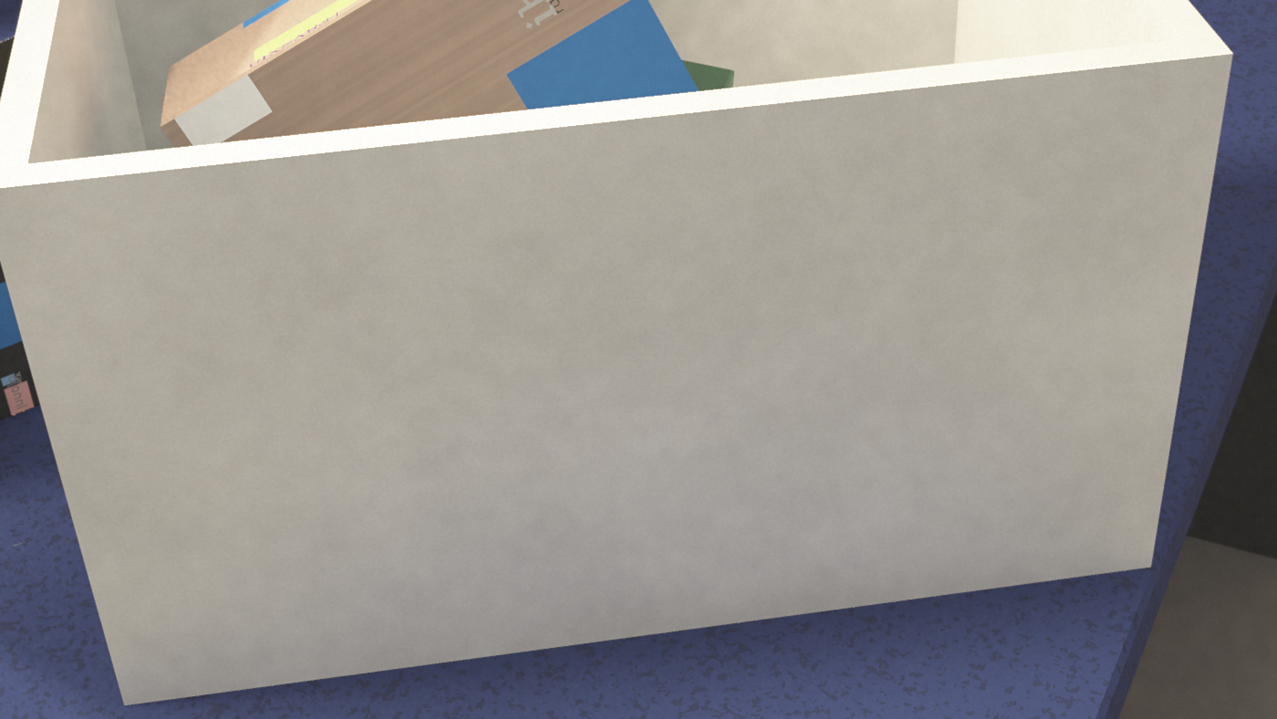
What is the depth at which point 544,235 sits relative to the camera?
48.1cm

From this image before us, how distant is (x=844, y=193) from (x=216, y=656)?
217 mm

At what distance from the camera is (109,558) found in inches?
20.50

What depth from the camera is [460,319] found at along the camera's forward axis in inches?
19.39

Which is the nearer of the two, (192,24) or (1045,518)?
(1045,518)

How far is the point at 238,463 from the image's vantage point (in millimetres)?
508

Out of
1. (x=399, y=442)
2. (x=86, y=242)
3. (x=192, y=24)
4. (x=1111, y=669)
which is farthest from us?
(x=192, y=24)

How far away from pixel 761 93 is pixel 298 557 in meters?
0.178

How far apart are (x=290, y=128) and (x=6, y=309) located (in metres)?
0.159

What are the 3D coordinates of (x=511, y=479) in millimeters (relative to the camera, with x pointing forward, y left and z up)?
(525, 34, -32)

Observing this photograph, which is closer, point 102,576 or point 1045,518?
point 102,576

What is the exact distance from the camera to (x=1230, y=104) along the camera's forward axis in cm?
79.7

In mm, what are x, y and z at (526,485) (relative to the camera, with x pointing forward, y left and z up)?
(527, 30, -34)

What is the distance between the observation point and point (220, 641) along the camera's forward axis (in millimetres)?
544

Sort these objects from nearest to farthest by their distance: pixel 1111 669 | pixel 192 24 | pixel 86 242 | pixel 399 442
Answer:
pixel 86 242 < pixel 399 442 < pixel 1111 669 < pixel 192 24

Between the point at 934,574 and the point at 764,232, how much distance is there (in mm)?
135

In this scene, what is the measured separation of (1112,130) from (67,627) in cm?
32.9

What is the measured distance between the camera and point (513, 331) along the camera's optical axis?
0.497 meters

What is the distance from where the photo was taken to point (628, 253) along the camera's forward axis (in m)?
0.488

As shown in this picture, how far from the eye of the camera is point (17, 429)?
25.82 inches

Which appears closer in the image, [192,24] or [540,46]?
[540,46]

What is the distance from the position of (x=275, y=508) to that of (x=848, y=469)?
156 millimetres

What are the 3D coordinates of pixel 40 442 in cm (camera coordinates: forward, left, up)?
(65.0, 19.8, -2.7)
